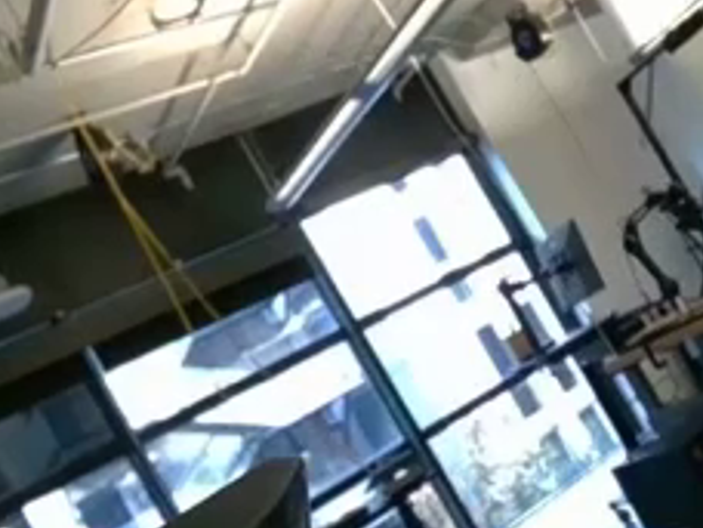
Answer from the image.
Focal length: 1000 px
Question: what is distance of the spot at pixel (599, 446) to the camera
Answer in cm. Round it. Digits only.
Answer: 411

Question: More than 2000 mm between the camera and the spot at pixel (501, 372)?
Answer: yes

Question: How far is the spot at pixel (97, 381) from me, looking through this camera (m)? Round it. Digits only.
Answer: 3.83

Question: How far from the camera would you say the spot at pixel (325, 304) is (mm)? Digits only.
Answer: 4140

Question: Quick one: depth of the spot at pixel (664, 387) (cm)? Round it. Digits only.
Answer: 362

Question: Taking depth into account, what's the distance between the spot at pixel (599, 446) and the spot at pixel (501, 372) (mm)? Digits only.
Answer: 527

